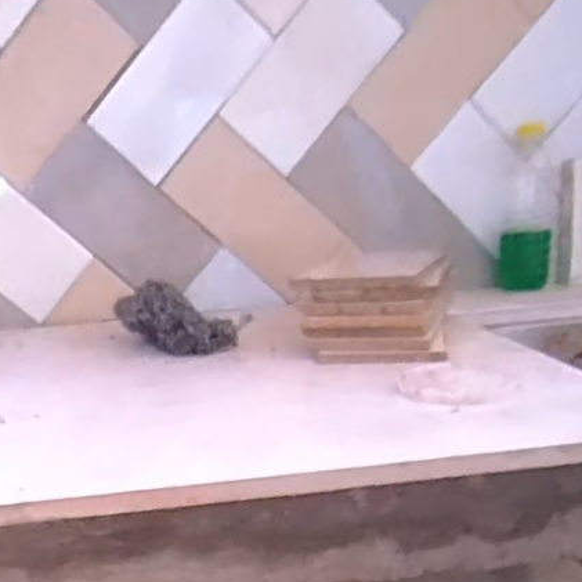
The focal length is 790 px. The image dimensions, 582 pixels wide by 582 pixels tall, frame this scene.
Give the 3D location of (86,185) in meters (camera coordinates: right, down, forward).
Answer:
(-0.229, -0.111, 0.910)

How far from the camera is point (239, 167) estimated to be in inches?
37.54

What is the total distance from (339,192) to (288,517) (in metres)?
0.598

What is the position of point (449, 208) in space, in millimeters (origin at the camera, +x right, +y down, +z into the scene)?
(188, -91, 998)

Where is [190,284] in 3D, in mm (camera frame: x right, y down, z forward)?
(-120, -4, 943)

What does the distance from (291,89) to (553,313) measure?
0.389 meters

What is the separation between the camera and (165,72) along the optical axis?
90.8cm

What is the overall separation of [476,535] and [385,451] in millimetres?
70

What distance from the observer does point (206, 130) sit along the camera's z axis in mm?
939

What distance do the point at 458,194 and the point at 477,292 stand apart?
117 mm

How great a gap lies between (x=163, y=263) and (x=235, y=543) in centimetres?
56.9

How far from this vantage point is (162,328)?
71.1 cm

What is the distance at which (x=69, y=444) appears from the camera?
462 mm

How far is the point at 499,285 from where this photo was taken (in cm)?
98.5

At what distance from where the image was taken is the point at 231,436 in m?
0.480

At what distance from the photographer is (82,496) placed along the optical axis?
39.0 cm

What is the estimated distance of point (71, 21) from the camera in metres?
0.884
